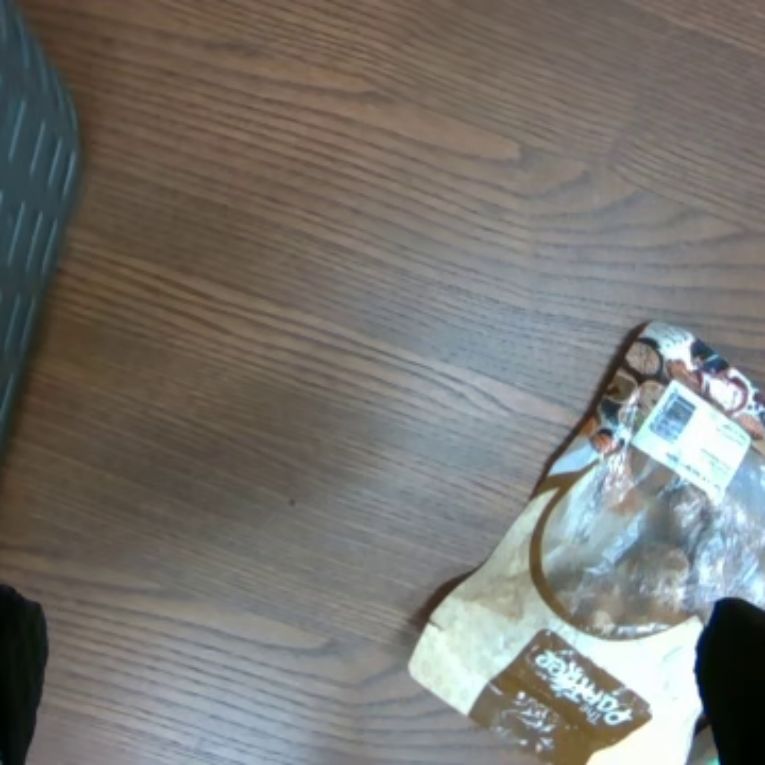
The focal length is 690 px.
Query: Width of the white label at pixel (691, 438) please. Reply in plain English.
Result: The width of the white label at pixel (691, 438) is 4.9 cm.
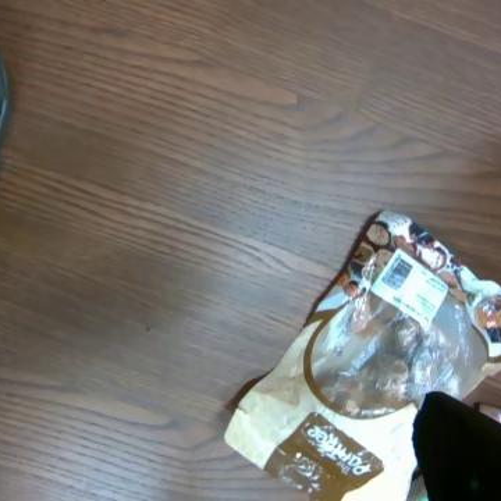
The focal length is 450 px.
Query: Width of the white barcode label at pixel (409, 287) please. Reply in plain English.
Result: The width of the white barcode label at pixel (409, 287) is 5.0 cm.
